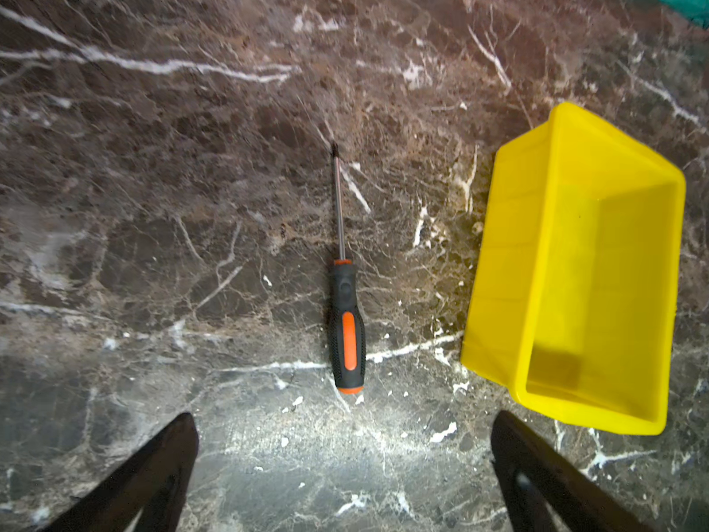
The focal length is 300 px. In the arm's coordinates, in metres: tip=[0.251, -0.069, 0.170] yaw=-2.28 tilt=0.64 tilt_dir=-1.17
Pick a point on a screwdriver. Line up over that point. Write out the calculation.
Screwdriver: at (346, 326)
Going straight down, the gripper lands at: (278, 345)
Offset right in the image ≈ 0.047 m
Offset up in the image ≈ 0.016 m
Image right, in the arm's axes = (cos(yaw), sin(yaw)) = (cos(-2.28), sin(-2.28)) = (-0.651, -0.759)
Image up, in the arm's axes = (-sin(yaw), cos(yaw)) = (0.759, -0.651)
Move = offset right × image right + offset up × image up = 0.047 × (-0.651, -0.759) + 0.016 × (0.759, -0.651) = (-0.018, -0.046) m
Target = tip + move = (0.251, -0.069) + (-0.018, -0.046) = (0.233, -0.115) m
Length of the move = √((-0.018)² + (-0.046)²) = 0.049 m
Lined up before the move (within 0.02 m)? 0.049 ≥ 0.02, so no
